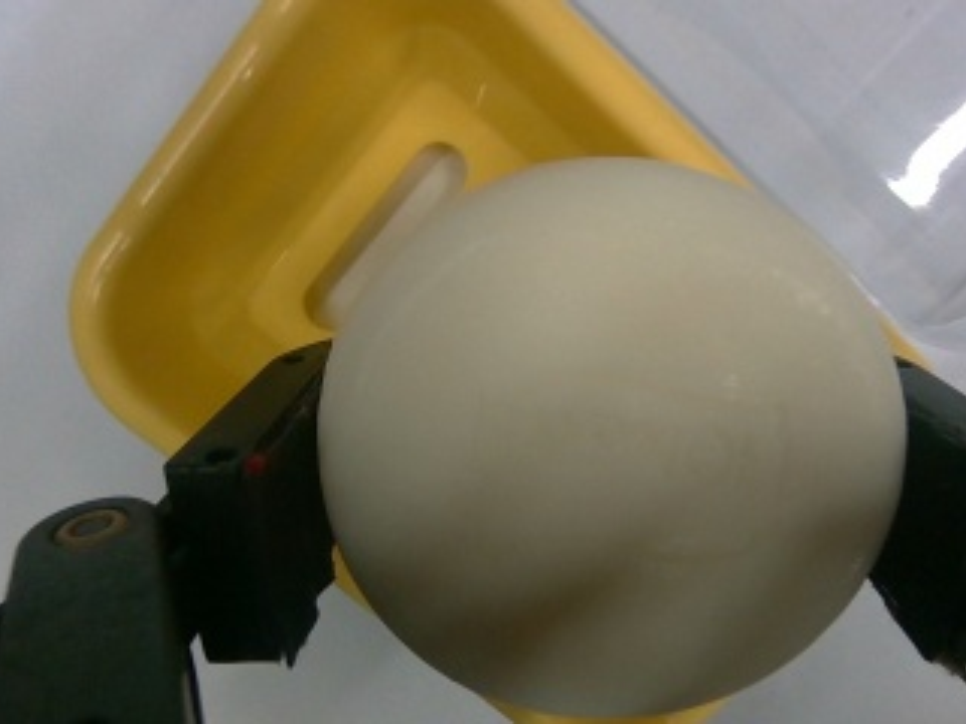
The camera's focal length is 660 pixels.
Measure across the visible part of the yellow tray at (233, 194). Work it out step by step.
Real span ≈ 8.6 cm
Edges: (73, 295), (604, 42)
Span in the image = √((604 - 73)² + (295 - 42)²) = 588 px
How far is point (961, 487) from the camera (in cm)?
7.0
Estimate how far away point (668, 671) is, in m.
0.07
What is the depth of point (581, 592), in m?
0.07
